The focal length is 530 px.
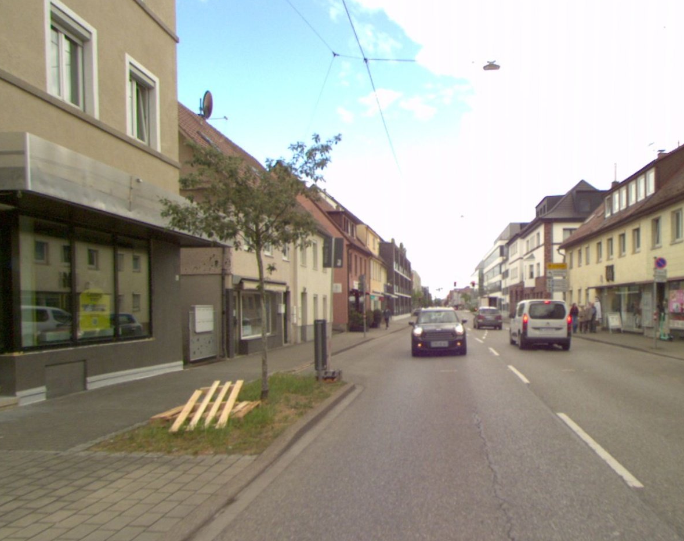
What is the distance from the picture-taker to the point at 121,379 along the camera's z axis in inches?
441

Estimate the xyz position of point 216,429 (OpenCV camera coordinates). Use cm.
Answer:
(-147, 201, 687)

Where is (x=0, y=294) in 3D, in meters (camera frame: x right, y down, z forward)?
(-5.66, 0.48, 10.40)

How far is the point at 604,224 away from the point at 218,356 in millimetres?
23262

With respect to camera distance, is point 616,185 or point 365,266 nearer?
point 616,185

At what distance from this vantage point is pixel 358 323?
33.9 m

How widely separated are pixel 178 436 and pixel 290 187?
3.65 metres

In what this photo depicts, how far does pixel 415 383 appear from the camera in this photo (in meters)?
11.4

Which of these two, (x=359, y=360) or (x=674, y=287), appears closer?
(x=359, y=360)

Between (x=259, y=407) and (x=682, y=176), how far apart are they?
21.2m

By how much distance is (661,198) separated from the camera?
2075cm

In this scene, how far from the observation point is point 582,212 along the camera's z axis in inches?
1767

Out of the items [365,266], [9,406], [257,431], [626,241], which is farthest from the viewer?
[365,266]

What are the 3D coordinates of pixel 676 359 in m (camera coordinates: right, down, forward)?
(10.05, 2.63, 14.05)

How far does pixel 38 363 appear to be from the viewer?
9250 mm

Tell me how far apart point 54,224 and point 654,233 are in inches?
882

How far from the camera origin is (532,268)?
166 feet

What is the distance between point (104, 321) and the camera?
434 inches

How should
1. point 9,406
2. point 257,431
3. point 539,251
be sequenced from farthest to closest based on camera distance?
1. point 539,251
2. point 9,406
3. point 257,431

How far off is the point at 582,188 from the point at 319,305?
3333cm

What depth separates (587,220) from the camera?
3736 centimetres

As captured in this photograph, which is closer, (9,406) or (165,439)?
(165,439)

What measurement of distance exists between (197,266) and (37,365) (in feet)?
25.3
